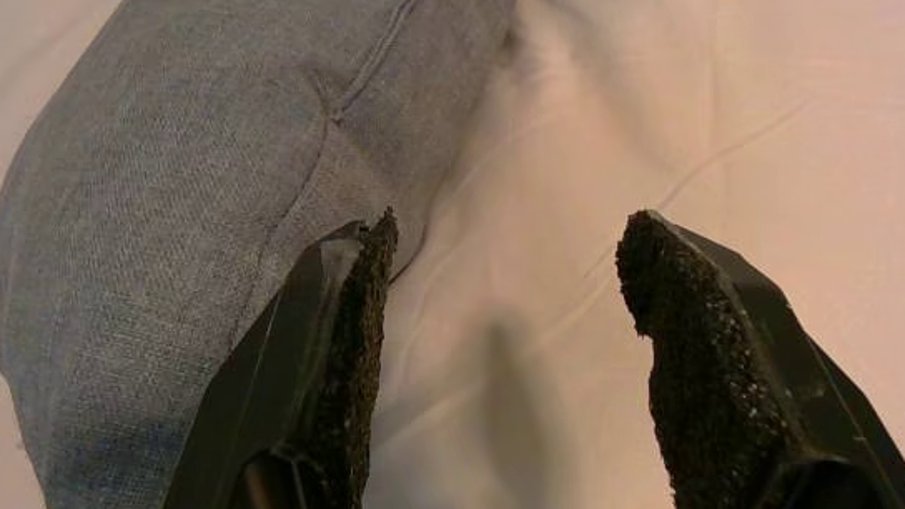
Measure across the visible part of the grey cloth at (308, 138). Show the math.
True size ≈ 12.6 cm
Edges: (122, 4), (424, 222)
Size in the image = √((424 - 122)² + (222 - 4)²) = 372 px
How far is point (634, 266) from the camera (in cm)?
10.9
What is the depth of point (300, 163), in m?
0.165
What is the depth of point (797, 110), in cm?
24.0
